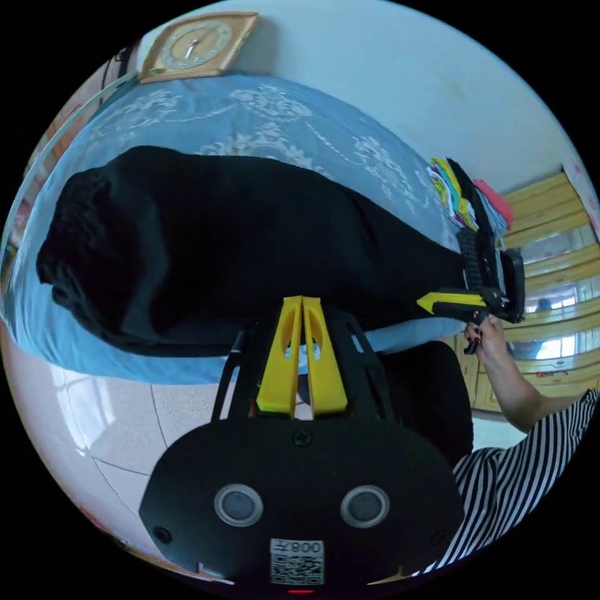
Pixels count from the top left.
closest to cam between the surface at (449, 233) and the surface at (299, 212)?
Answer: the surface at (299, 212)
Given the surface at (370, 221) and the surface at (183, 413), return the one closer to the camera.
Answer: the surface at (370, 221)
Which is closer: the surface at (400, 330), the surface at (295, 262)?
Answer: the surface at (295, 262)
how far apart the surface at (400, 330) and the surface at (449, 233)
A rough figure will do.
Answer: 76 centimeters
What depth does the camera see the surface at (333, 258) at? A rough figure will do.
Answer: 32 centimeters
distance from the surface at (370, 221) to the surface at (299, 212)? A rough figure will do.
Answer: 19 centimeters
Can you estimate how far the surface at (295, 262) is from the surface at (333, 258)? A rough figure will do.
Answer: 8 centimeters
